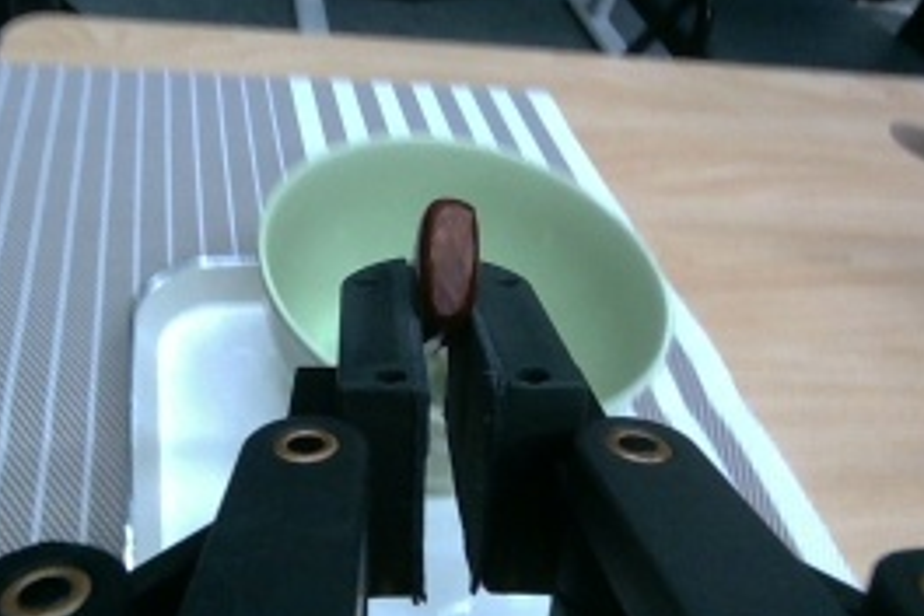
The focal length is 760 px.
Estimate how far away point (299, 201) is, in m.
0.236
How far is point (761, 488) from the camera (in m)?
0.264
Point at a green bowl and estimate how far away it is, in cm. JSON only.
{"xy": [561, 257], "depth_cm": 26.0}
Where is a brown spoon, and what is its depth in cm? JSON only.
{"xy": [449, 253], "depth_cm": 9.6}
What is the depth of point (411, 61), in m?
0.440
